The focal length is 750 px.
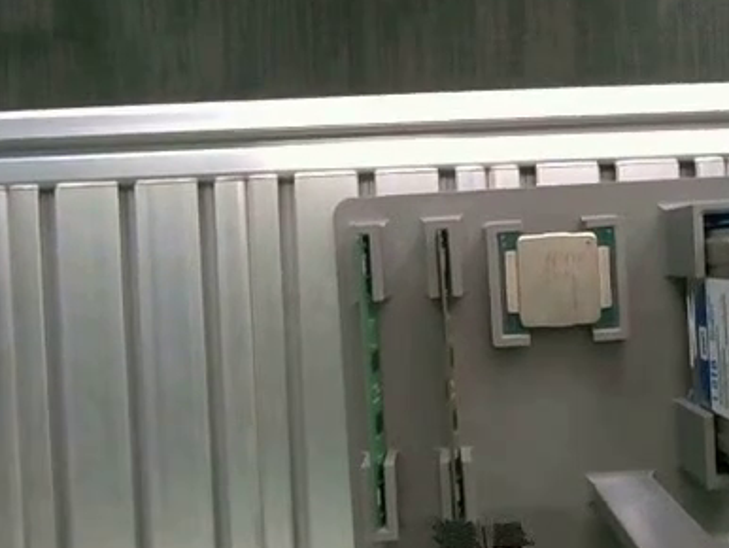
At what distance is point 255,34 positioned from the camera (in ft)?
3.999

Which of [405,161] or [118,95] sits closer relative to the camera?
[405,161]

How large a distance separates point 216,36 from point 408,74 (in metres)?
0.316

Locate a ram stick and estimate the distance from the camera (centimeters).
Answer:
(372,375), 35.0 centimeters

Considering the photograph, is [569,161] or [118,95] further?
[118,95]

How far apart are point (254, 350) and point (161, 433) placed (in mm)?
62

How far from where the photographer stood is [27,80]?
124.8 cm

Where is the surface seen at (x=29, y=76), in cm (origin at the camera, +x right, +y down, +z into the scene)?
(-53.5, -31.8, 124.8)

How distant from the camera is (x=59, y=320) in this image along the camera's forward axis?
1.263 feet

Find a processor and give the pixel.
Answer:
(554,276)

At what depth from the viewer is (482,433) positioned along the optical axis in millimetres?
357

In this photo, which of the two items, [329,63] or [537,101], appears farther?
[329,63]

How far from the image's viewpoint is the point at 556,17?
46.55 inches

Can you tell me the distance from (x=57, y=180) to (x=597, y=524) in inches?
12.42

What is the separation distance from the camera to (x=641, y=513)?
0.989ft

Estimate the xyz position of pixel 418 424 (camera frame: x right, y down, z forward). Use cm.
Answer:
(2.7, 7.2, 36.0)

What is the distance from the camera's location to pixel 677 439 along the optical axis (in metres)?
0.350

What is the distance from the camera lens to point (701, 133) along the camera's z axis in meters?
0.354

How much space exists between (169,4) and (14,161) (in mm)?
936
